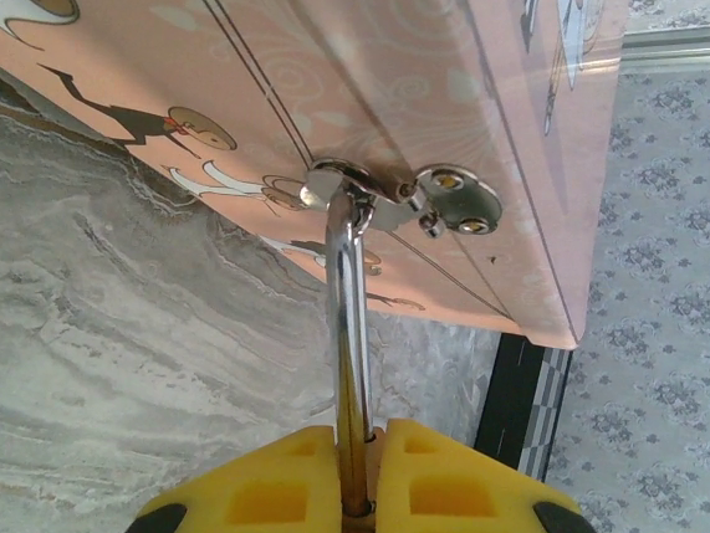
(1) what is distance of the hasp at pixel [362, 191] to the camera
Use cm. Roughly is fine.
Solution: 8 centimeters
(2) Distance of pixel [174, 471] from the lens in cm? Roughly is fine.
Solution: 15 centimeters
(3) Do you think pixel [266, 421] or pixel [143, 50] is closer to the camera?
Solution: pixel [143, 50]
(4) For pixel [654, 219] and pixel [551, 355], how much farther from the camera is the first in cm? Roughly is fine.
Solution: 20 centimeters
